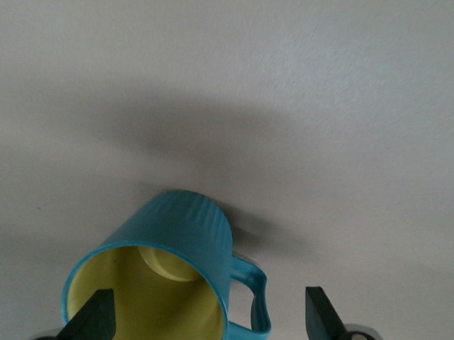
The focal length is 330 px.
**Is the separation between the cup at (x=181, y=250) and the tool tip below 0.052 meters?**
Yes

